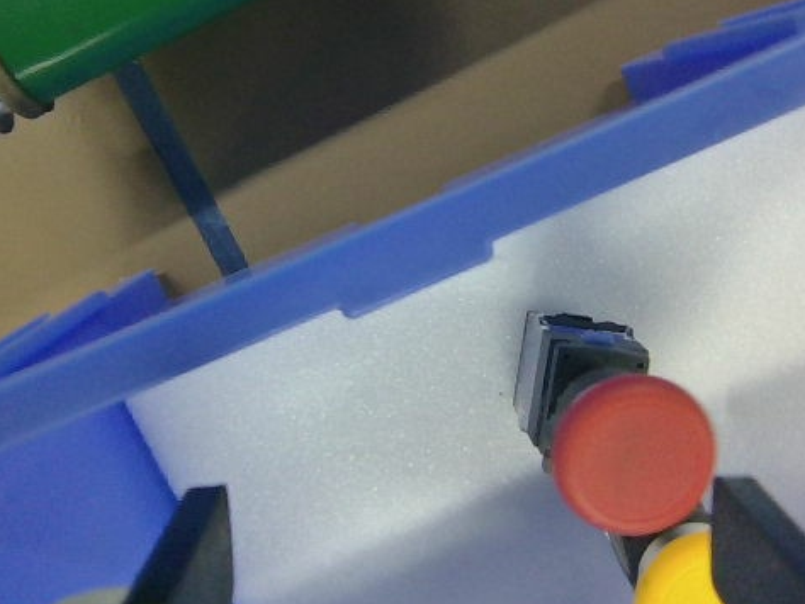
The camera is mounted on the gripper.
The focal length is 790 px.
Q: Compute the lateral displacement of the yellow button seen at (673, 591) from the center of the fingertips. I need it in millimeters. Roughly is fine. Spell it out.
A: Fifty-two millimetres right
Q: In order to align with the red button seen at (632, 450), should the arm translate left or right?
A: Right
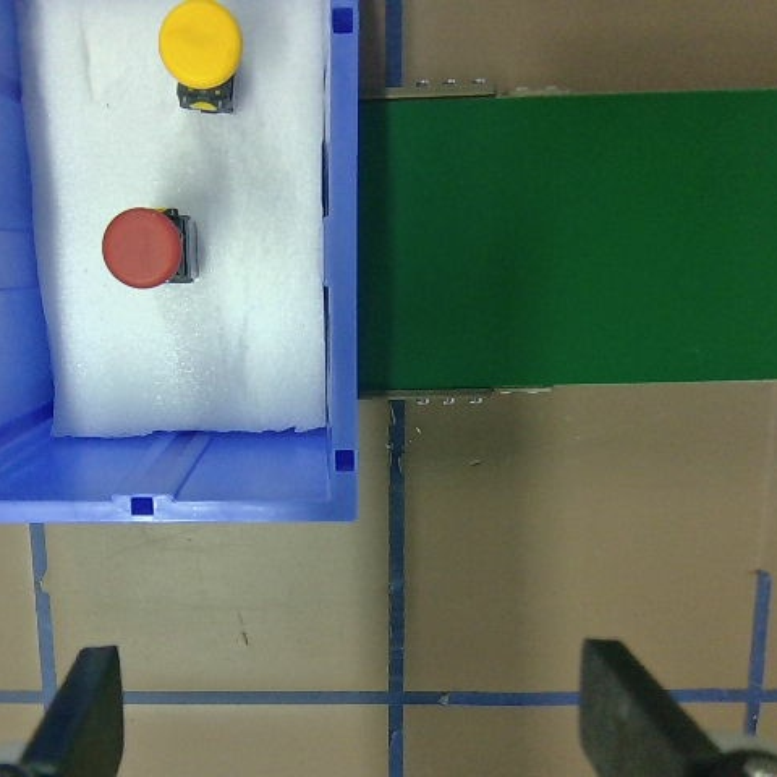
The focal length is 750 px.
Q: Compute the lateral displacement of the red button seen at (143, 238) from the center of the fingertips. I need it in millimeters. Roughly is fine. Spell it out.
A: Eighty-two millimetres left
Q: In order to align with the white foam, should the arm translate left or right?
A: Left
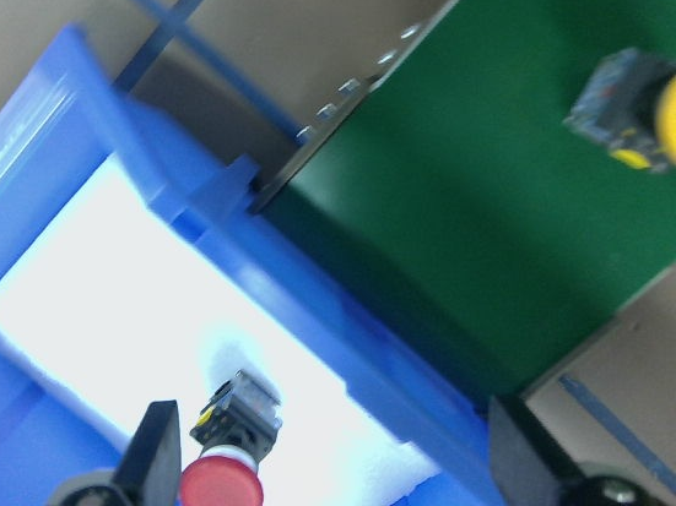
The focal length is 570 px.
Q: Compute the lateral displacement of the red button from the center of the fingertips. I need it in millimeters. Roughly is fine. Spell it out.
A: Forty-four millimetres left
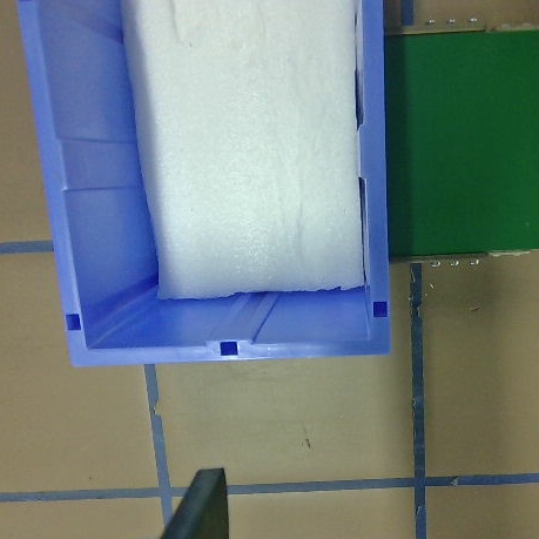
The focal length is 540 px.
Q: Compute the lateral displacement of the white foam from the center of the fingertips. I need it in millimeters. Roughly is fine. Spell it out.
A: Ninety-two millimetres left
